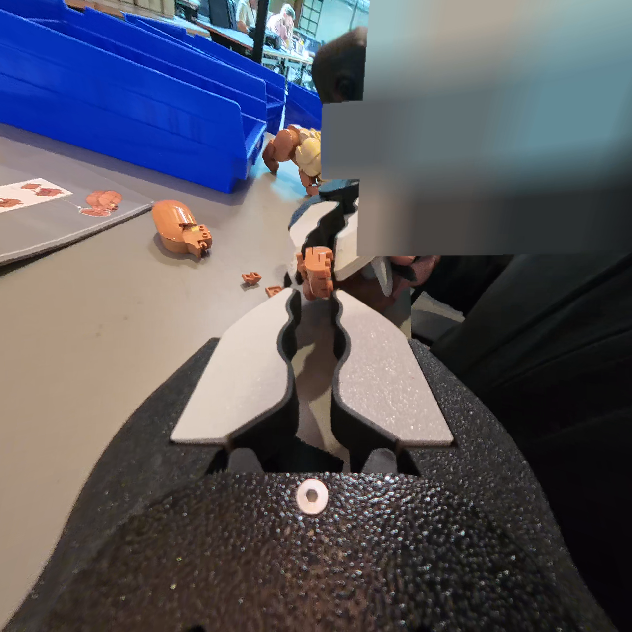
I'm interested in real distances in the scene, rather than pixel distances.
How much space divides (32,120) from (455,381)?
474 mm

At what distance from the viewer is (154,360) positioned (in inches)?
6.80

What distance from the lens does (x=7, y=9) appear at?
300mm

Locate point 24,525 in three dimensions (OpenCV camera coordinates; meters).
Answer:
(-0.120, 0.086, 0.109)

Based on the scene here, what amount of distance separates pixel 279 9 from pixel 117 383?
6952 mm

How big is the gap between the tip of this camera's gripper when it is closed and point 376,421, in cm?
8.7

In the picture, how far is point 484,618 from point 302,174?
1.529ft

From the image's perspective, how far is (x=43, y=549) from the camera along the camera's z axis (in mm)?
107

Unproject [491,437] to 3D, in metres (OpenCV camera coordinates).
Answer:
(0.042, 0.029, 0.063)

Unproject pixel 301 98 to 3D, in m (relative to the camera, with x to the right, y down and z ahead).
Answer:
(-0.042, -0.642, 0.783)

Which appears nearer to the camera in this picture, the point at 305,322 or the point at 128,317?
the point at 128,317

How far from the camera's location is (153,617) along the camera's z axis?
36 millimetres

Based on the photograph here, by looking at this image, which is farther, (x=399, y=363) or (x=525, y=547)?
(x=399, y=363)

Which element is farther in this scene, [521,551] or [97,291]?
[97,291]

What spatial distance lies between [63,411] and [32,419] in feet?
0.038

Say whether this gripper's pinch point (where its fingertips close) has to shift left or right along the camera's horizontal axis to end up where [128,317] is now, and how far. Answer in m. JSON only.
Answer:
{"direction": "left", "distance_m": 0.131}

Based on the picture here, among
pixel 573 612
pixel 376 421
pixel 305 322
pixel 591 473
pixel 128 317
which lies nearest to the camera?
pixel 573 612

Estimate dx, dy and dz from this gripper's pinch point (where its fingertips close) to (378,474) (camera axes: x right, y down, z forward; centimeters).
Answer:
(1.4, 4.4, -8.7)

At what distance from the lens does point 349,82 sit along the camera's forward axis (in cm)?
18.1

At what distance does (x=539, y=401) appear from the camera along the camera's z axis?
0.460ft

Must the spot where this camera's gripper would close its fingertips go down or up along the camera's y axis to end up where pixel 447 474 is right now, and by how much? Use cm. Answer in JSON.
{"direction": "down", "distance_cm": 4.4}

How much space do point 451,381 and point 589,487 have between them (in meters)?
0.097

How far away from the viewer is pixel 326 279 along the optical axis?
12.7 centimetres

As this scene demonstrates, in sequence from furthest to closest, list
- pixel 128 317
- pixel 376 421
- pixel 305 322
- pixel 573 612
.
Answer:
pixel 305 322 > pixel 128 317 > pixel 376 421 > pixel 573 612

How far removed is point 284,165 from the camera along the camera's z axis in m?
0.494

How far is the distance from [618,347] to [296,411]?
140mm

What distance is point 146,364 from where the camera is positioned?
169 millimetres
